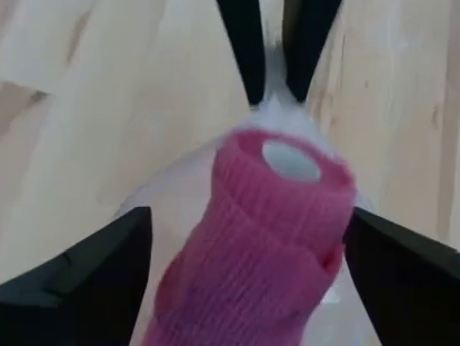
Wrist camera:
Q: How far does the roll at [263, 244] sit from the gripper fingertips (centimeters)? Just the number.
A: 2.6
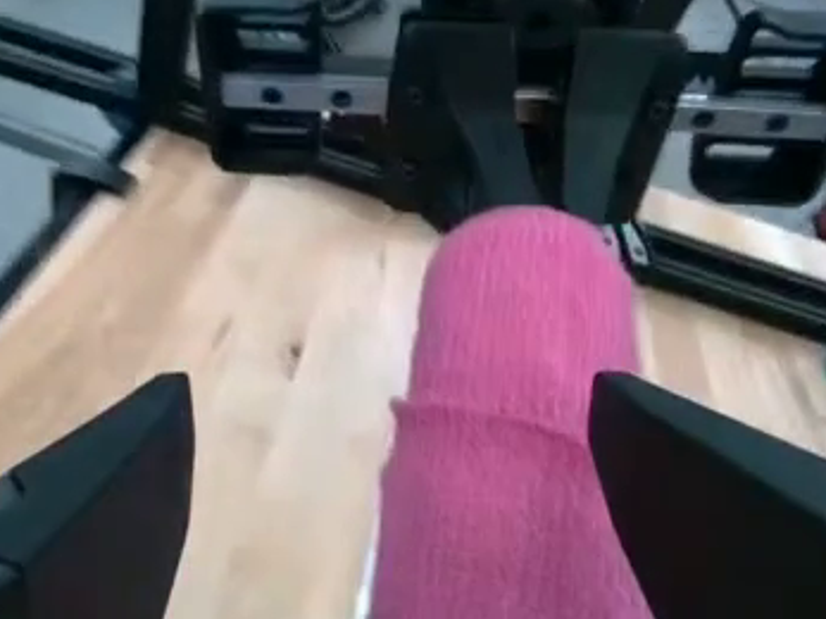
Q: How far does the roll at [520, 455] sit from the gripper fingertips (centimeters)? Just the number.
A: 2.5
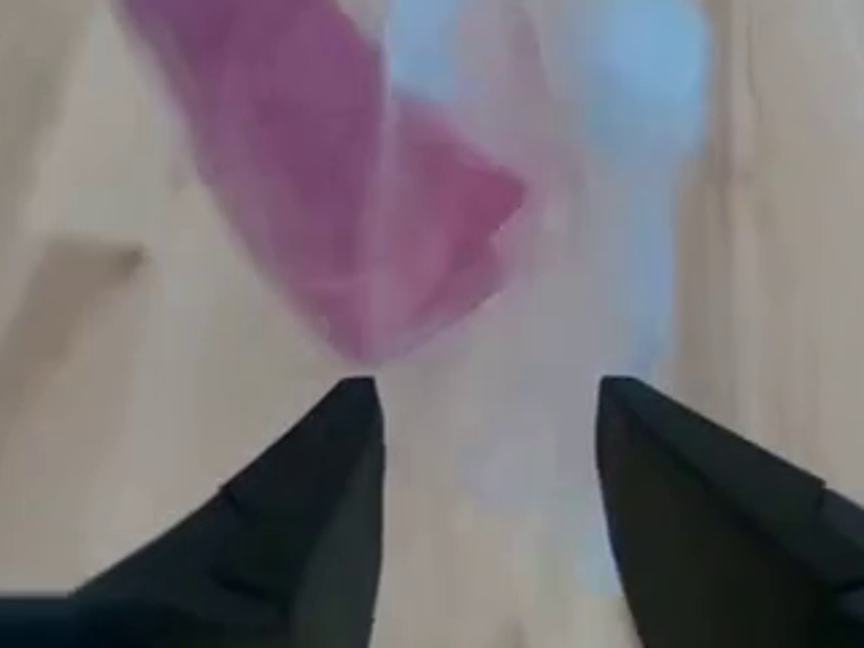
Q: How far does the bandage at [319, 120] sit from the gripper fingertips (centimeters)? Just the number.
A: 18.2
